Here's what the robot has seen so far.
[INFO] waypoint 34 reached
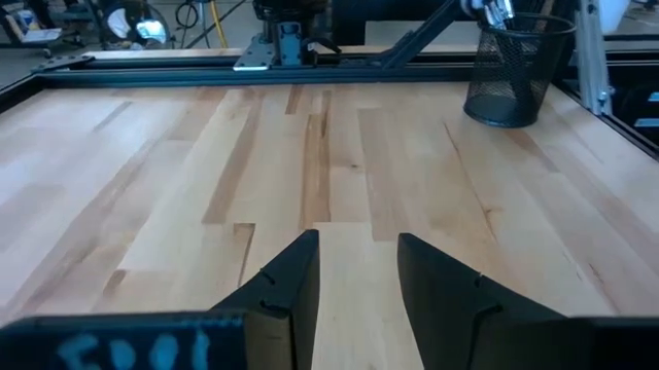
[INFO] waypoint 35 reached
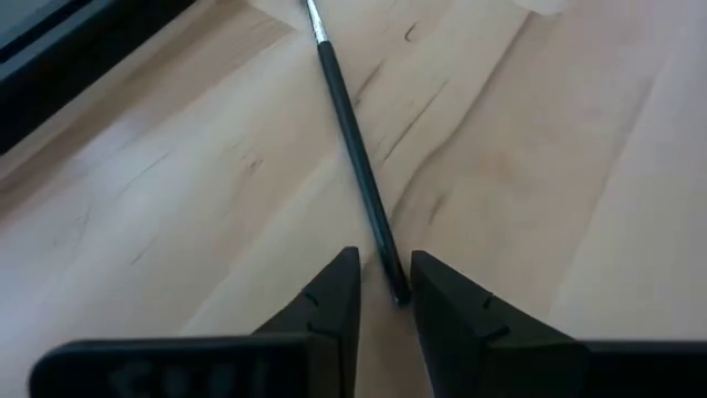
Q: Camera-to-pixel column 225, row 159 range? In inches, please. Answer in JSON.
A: {"result_in": 5.1}
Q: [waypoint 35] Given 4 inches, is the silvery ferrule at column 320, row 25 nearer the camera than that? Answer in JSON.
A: {"result": false}
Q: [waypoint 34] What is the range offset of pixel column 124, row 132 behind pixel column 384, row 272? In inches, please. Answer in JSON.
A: {"result_in": 6.2}
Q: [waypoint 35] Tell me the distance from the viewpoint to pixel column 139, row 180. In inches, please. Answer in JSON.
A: {"result_in": 5.0}
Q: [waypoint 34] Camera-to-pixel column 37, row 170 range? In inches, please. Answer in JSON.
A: {"result_in": 12.6}
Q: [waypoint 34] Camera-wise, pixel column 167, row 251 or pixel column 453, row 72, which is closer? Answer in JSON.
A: {"result": "pixel column 167, row 251"}
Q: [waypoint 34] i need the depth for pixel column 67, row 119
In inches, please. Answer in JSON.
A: {"result_in": 15.7}
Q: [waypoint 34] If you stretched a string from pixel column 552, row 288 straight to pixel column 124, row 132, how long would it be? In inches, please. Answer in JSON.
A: {"result_in": 16.9}
